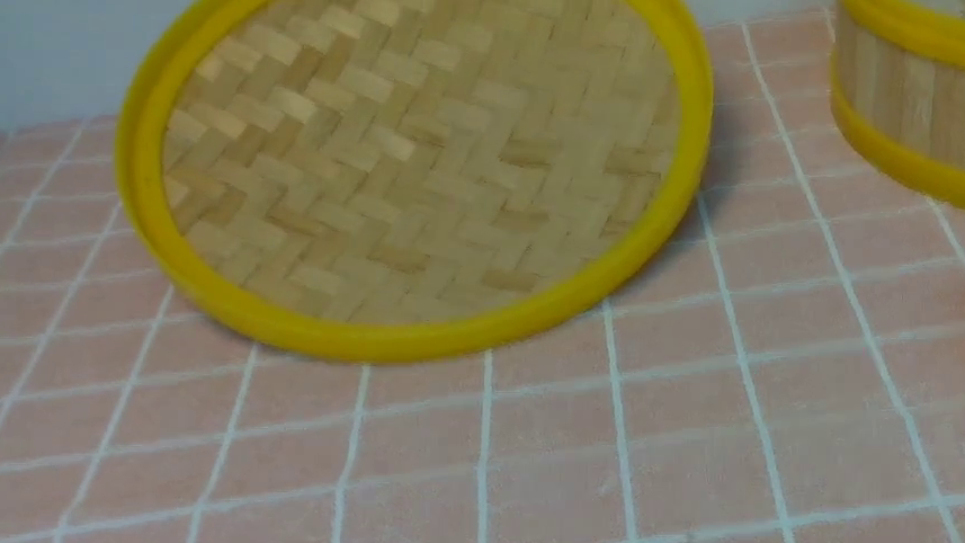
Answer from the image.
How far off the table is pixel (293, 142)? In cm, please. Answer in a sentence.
Its height is 3.4 centimeters.

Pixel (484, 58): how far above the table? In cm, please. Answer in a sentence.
Its height is 4.2 centimeters.

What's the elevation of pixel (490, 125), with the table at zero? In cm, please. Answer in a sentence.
It's 2.6 centimeters up.

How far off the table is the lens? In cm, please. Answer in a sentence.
It's 24.4 centimeters up.

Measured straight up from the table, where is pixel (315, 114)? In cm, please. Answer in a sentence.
Its height is 3.8 centimeters.

